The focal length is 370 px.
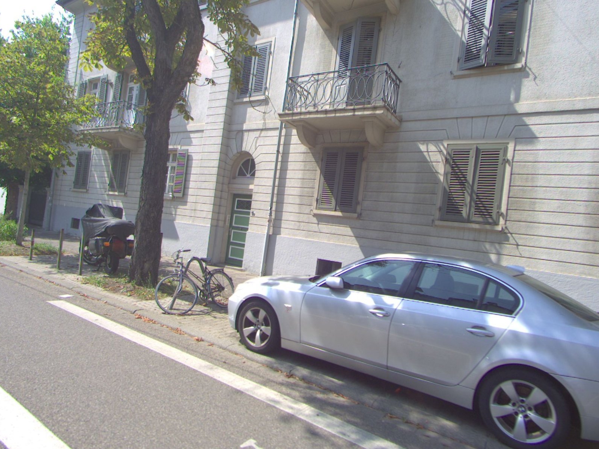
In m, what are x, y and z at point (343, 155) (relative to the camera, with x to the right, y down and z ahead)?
(1.17, -1.80, 9.97)

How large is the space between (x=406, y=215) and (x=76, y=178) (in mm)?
15559

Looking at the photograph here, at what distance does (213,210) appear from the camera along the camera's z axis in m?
12.3

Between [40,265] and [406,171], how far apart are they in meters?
9.11

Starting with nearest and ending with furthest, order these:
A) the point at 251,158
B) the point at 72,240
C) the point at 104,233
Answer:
1. the point at 104,233
2. the point at 251,158
3. the point at 72,240

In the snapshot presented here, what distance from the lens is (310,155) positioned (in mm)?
10562

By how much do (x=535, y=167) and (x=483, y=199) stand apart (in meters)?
1.12

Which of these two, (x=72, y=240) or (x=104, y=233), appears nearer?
(x=104, y=233)

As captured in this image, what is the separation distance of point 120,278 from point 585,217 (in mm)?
9400

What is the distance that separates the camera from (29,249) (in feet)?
34.9

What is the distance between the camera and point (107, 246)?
803 cm

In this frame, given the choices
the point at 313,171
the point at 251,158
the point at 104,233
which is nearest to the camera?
the point at 104,233

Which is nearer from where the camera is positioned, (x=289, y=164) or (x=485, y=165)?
(x=485, y=165)

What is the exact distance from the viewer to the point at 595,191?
697cm

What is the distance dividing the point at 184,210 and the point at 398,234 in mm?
7639

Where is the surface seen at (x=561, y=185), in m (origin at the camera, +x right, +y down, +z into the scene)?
(5.17, -0.73, 7.25)

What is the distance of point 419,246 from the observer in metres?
8.66

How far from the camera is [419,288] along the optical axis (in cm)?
369

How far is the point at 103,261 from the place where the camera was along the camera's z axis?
28.5ft

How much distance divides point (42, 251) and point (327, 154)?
28.2 feet

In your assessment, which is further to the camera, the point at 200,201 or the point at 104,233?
the point at 200,201

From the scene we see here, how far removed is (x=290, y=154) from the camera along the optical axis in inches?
433

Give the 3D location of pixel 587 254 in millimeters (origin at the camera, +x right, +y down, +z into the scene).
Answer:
(5464, 540, 6934)
